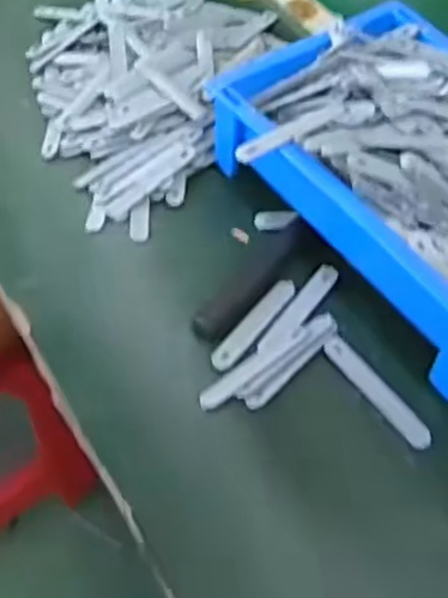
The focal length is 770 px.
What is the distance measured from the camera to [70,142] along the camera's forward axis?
666 millimetres

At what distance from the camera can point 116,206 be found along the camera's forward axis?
2.081ft

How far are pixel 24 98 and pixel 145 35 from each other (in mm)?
135

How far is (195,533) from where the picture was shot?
18.91 inches

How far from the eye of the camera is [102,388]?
1.758 ft

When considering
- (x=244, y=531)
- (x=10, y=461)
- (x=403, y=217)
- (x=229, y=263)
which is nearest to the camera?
(x=244, y=531)

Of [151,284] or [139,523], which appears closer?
[139,523]

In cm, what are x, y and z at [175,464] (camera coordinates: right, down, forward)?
(-3.2, 10.4, 50.5)

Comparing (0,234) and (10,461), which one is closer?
(0,234)

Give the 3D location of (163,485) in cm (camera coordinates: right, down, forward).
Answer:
(-3.9, 11.5, 49.6)

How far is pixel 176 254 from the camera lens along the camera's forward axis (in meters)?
0.612

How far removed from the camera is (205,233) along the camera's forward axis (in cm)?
62.8

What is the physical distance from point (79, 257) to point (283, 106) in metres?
0.208

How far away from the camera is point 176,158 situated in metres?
0.658

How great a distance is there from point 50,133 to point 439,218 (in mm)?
344

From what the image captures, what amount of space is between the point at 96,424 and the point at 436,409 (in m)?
0.236

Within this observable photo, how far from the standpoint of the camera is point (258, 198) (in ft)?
2.152

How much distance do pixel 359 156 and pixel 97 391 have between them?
24.5 centimetres

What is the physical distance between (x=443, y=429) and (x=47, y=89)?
44.5cm

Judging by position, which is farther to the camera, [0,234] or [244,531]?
[0,234]

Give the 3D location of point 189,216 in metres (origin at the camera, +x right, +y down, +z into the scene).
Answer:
(-0.029, -0.070, 0.640)

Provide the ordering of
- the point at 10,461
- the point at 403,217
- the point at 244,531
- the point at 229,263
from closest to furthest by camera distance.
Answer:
the point at 244,531, the point at 403,217, the point at 229,263, the point at 10,461

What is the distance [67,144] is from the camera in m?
0.665
